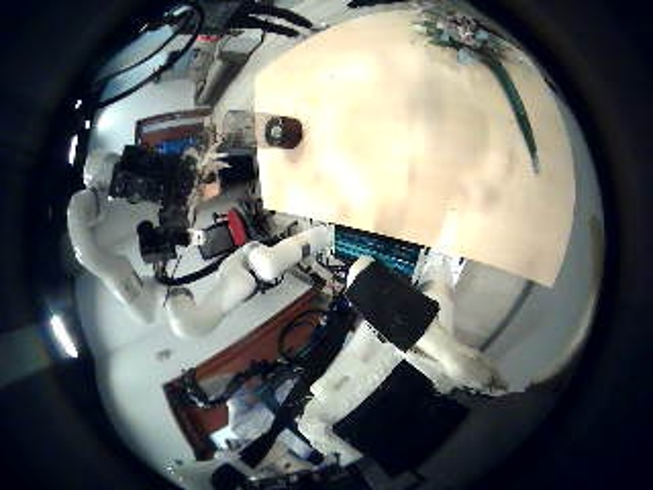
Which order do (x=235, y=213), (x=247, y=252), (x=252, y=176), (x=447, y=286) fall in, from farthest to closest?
1. (x=252, y=176)
2. (x=235, y=213)
3. (x=247, y=252)
4. (x=447, y=286)

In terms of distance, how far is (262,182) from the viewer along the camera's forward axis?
75.1cm

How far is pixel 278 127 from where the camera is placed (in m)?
0.406

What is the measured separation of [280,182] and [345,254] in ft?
1.394

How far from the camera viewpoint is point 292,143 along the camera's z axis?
19.25 inches

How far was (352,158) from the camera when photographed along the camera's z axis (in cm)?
40.2

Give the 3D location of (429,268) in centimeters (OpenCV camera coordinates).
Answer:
(29.8, 7.5, 36.2)

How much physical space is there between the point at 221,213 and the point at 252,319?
6.099 feet

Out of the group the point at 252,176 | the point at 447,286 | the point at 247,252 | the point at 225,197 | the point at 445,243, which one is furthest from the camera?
the point at 225,197

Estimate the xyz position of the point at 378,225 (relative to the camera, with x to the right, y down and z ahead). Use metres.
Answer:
(0.167, -0.045, 0.426)

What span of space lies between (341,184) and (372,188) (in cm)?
10.2

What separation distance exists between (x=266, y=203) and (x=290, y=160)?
30.9 cm

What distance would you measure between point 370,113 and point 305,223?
148.1 centimetres

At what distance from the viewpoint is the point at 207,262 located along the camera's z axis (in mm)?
1941

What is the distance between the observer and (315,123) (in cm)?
42.9

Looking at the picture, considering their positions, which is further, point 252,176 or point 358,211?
point 252,176

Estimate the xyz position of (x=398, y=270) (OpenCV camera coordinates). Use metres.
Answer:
(0.262, 0.099, 0.474)

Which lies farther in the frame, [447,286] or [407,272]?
[407,272]

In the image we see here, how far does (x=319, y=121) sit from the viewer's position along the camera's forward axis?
1.364ft

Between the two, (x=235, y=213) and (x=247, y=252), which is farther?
(x=235, y=213)

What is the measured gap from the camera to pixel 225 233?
2.098 meters

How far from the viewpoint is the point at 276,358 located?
1482mm

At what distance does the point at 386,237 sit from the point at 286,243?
1.076 ft
